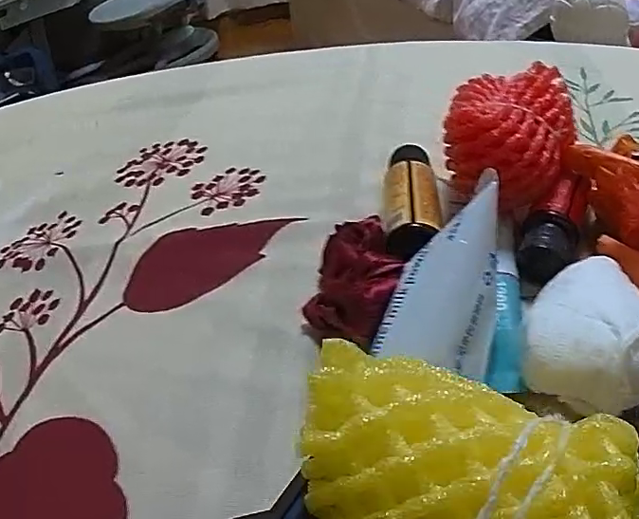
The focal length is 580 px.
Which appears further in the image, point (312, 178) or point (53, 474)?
point (312, 178)

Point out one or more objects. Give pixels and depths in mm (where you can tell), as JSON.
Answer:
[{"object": "yellow foam fruit net", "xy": [473, 512]}, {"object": "floral tablecloth", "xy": [103, 209], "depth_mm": 306}]

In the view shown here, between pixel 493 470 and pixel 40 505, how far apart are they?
0.160m

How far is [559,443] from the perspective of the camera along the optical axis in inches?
3.39

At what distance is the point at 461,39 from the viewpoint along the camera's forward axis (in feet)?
2.318

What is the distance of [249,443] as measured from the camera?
17.7 cm

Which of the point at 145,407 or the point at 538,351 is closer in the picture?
the point at 538,351

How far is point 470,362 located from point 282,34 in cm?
261.2

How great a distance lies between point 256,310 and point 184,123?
0.654 ft

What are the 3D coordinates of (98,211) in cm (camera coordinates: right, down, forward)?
(-12.4, -2.8, 30.7)

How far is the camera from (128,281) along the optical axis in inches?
9.96

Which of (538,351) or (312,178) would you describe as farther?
(312,178)

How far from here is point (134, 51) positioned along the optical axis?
2441 millimetres

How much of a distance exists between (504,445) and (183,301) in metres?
0.172

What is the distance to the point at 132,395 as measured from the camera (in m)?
0.201

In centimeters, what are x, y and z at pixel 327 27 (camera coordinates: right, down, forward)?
(-0.9, -76.5, 183.4)

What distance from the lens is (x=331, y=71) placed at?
41.0 centimetres

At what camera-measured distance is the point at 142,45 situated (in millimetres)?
2452
